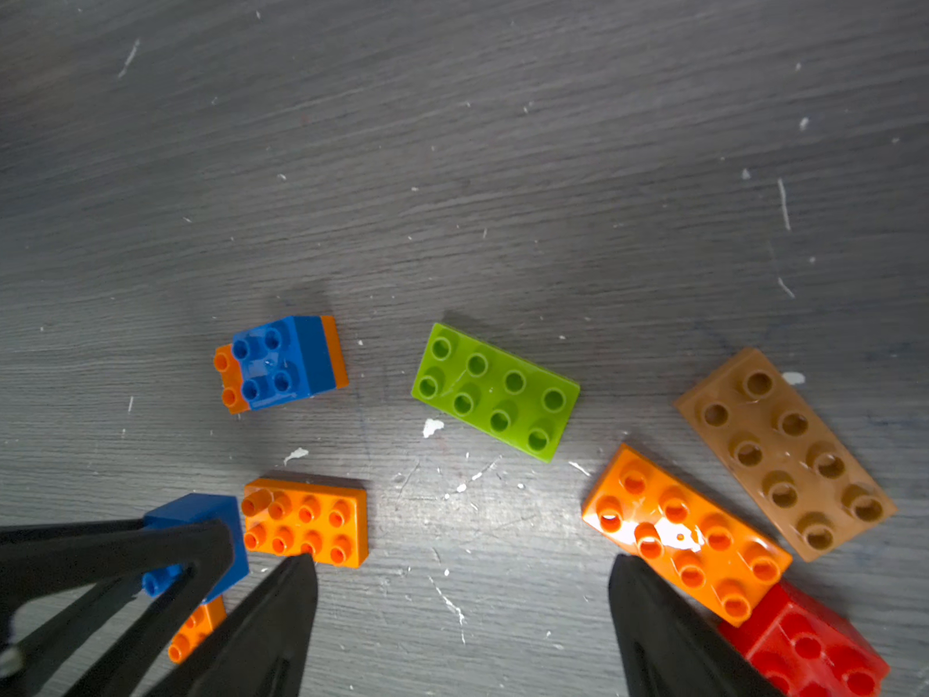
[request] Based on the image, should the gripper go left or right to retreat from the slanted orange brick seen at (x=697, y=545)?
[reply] left
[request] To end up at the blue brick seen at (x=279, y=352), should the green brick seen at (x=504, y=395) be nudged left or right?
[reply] left
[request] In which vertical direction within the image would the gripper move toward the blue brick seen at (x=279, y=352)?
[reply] up
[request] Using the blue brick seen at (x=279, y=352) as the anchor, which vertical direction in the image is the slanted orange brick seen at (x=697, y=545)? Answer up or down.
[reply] down
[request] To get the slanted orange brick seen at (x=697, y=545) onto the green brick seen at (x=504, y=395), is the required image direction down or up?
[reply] up
